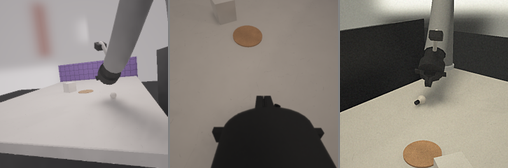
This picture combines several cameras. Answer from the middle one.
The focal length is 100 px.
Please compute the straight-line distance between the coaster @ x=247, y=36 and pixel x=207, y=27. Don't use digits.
five inches

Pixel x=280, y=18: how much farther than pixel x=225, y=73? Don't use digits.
four inches

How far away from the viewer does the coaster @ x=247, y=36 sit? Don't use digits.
eleven inches

